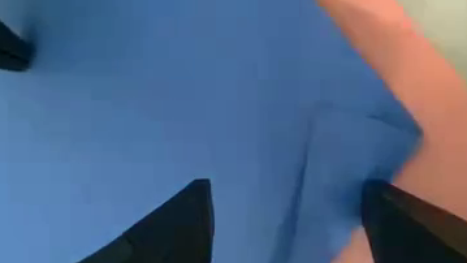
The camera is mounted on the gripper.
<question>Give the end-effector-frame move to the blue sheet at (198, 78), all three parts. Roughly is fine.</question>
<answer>Travel 3 cm left, 2 cm up and 3 cm forward.</answer>
